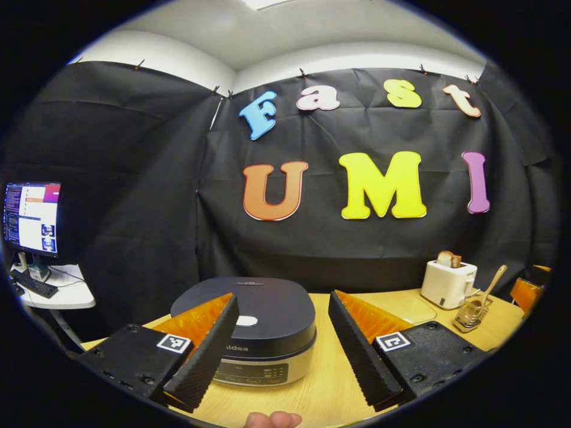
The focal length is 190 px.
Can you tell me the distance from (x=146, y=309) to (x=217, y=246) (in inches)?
21.77

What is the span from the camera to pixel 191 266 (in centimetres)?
83.6

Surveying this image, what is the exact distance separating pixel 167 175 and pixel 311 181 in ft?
2.258

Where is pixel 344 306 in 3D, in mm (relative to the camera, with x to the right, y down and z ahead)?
(42, 74, 114)

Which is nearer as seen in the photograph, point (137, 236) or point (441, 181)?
point (441, 181)

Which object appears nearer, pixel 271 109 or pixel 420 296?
pixel 420 296

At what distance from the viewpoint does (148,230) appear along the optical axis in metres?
0.695

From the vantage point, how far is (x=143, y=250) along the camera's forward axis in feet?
2.182

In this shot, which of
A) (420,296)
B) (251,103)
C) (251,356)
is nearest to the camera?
(251,356)

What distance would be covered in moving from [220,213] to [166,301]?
0.589 metres

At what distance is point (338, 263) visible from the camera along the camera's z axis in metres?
0.667

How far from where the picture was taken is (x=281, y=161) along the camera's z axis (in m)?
0.804

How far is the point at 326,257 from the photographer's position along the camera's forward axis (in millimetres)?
678

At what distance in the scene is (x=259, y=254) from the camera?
30.18 inches

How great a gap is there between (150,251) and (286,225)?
648mm

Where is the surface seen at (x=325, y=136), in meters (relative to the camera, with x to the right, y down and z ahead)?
(0.171, -0.377, 0.730)

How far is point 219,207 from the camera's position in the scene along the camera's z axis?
0.842 m
